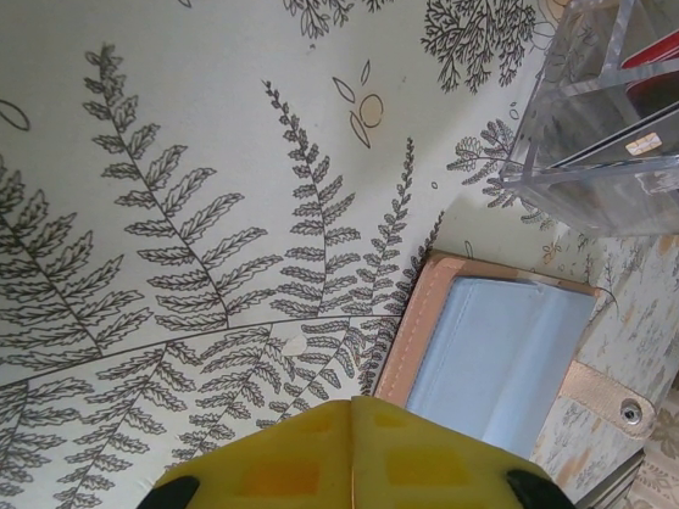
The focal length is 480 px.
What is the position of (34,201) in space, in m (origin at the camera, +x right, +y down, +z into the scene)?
(-0.045, -0.008, 0.069)

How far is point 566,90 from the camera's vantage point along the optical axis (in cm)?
14.4

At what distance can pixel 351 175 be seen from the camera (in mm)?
109

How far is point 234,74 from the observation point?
8.2 centimetres

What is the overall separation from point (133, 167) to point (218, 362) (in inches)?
1.80

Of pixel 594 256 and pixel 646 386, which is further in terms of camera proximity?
pixel 646 386

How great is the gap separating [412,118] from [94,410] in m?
0.093

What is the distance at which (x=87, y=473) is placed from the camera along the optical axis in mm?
90

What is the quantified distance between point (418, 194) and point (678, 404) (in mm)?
711

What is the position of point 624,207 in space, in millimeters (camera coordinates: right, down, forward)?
(108, -18, 178)

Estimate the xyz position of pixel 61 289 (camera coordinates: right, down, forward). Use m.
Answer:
(-0.044, 0.006, 0.076)

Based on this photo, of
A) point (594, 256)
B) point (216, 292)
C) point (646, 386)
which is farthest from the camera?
point (646, 386)

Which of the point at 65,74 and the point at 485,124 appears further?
the point at 485,124

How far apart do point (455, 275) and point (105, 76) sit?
0.105 m

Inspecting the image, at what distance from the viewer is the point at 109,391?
87 mm

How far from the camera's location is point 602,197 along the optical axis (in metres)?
0.167

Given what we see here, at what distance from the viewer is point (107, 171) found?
0.074 meters

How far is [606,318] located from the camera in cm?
29.3

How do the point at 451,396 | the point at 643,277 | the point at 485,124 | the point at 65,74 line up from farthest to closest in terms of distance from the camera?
the point at 643,277
the point at 451,396
the point at 485,124
the point at 65,74

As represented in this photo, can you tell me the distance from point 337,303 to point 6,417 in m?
0.070

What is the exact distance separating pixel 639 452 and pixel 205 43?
29.32 inches

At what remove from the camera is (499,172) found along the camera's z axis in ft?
0.498

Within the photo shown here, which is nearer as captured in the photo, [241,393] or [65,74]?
[65,74]
